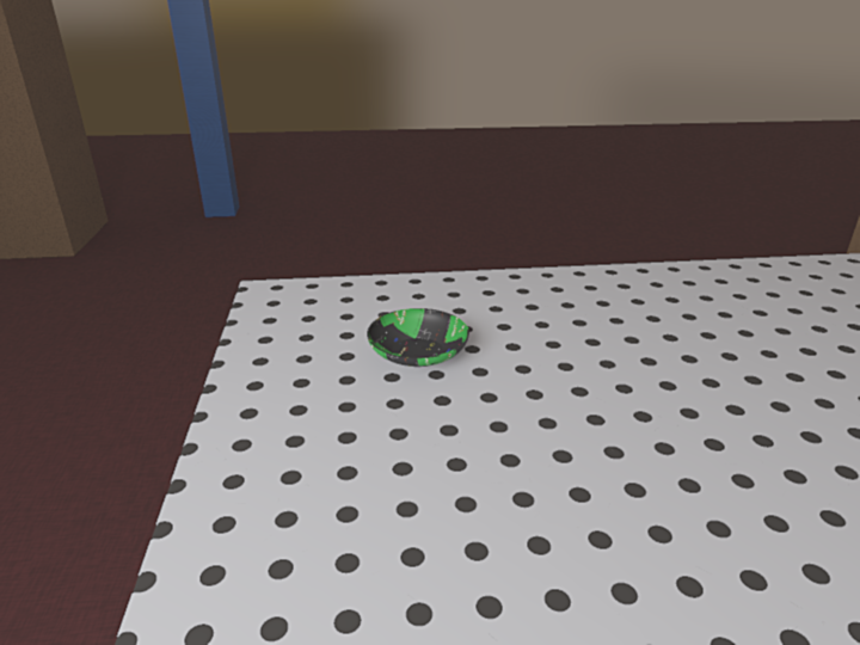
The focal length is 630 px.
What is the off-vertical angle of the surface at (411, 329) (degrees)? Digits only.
56
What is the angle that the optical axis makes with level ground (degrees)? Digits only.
29
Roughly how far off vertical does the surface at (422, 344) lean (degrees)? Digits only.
90
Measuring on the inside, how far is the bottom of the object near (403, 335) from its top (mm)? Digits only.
20
